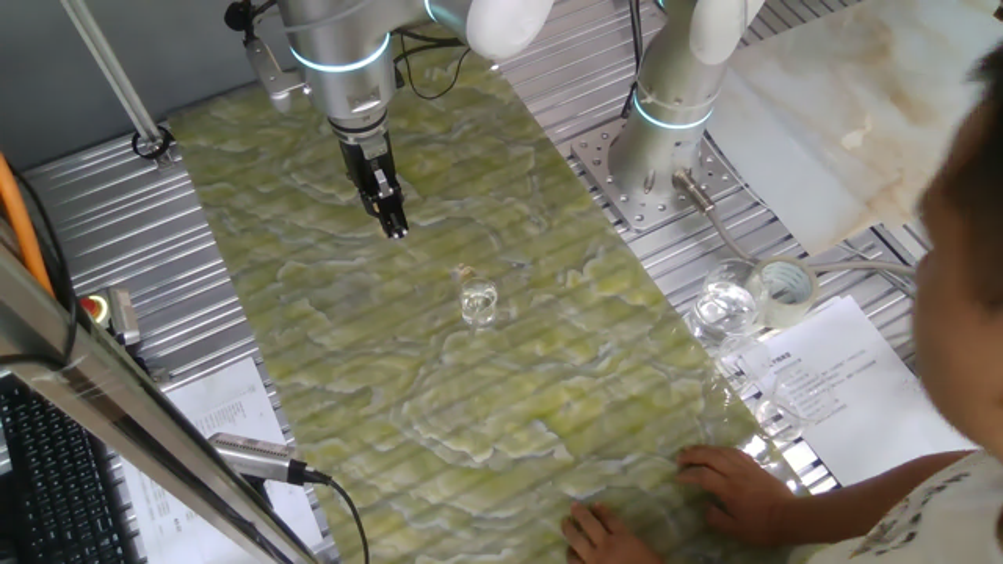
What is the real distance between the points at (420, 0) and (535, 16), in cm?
11.0
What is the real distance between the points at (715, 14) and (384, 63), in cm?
43.9
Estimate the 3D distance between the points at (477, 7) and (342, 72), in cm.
15.9
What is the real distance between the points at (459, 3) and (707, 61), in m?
0.479
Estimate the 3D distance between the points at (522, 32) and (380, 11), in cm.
13.9
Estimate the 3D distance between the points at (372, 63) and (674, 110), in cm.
53.1
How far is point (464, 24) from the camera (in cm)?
66.0
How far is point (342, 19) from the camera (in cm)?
66.3
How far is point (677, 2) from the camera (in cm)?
93.8
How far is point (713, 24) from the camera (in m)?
0.928
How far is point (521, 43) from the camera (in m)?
0.690
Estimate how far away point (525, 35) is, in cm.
68.7
